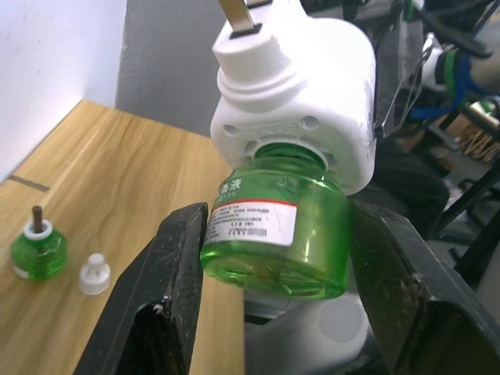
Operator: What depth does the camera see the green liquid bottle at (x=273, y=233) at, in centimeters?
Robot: The camera is 7.4 cm from the green liquid bottle at (x=273, y=233).
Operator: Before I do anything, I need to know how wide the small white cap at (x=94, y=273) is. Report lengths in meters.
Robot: Roughly 0.026 m.
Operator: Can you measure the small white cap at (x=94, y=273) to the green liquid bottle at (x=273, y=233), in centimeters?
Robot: About 26.5 cm apart.
